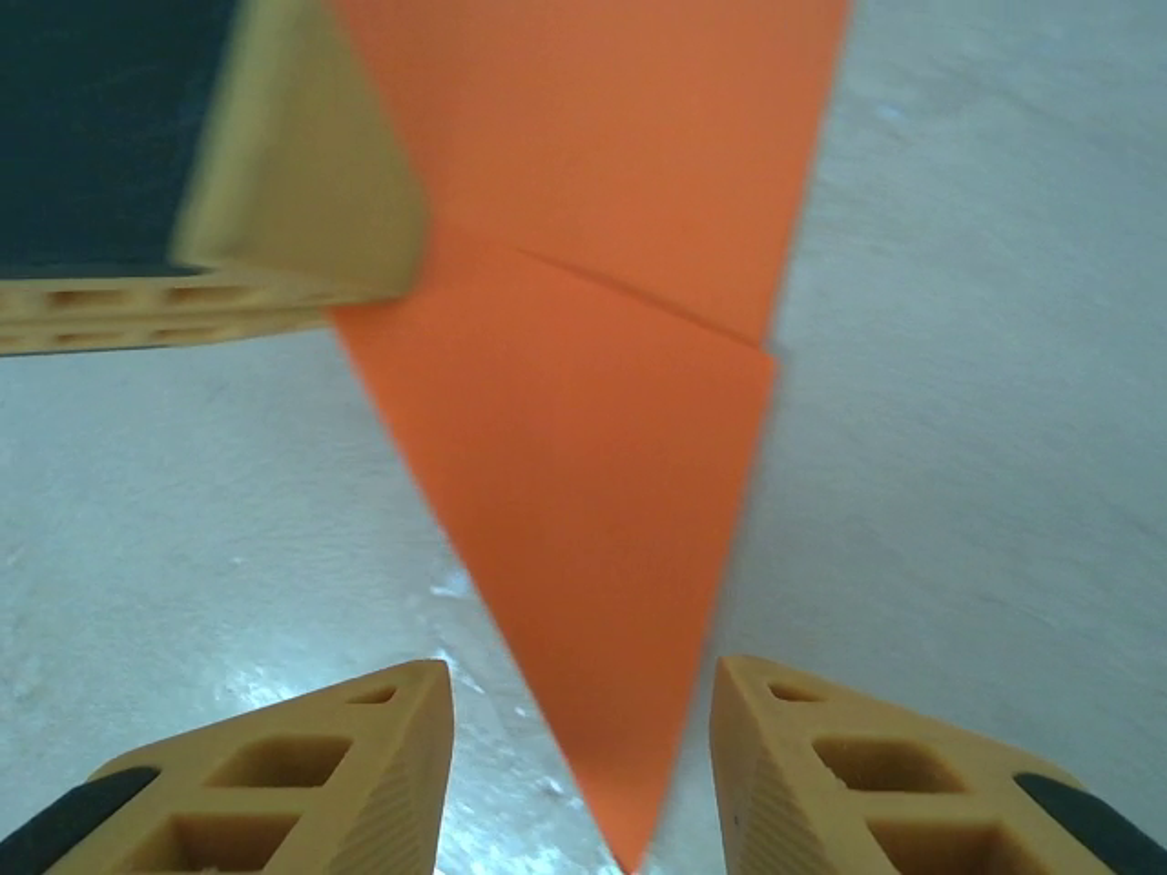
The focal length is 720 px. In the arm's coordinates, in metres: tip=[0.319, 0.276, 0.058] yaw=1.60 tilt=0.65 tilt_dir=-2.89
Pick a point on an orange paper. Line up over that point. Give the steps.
Orange paper: pixel (573, 423)
Going straight down, the gripper lands at: (623, 649)
Error right in the image: about -0.009 m
Error up in the image: about 0.042 m
Image right, in the arm's axes = (cos(yaw), sin(yaw)) = (cos(1.60), sin(1.60)) = (-0.029, 1.000)
Image up, in the arm's axes = (-sin(yaw), cos(yaw)) = (-1.000, -0.029)
Move = error right * image right + error up * image up = -0.009 * (-0.029, 1.000) + 0.042 * (-1.000, -0.029) = (-0.042, -0.010) m
New position = tip + move = (0.319, 0.276) + (-0.042, -0.010) = (0.277, 0.266) m
Length of the move = sqrt((-0.042)^2 + (-0.010)^2) = 0.043 m
Lined up before moving (within 0.02 m)? 0.043 >= 0.02, so no
